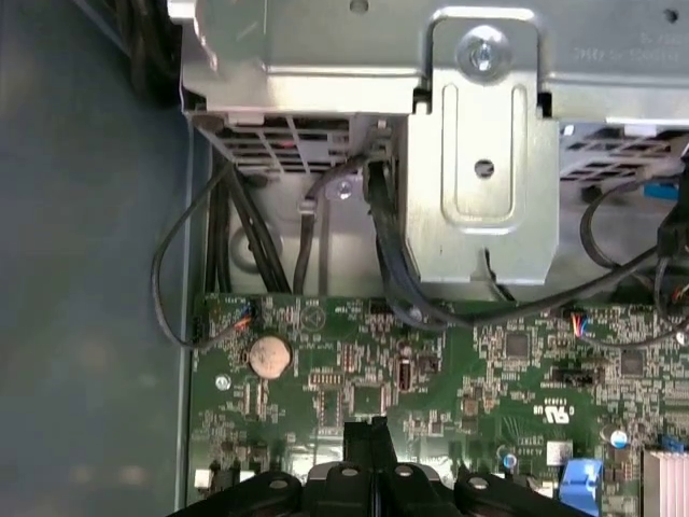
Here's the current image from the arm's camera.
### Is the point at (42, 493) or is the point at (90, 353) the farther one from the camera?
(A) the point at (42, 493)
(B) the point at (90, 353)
(B)

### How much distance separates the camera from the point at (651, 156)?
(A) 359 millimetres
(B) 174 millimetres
(B)

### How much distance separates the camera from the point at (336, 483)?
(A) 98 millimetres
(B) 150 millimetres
(A)

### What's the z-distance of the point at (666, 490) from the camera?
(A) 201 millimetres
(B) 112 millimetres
(A)

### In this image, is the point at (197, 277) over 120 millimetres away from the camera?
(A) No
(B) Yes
(B)

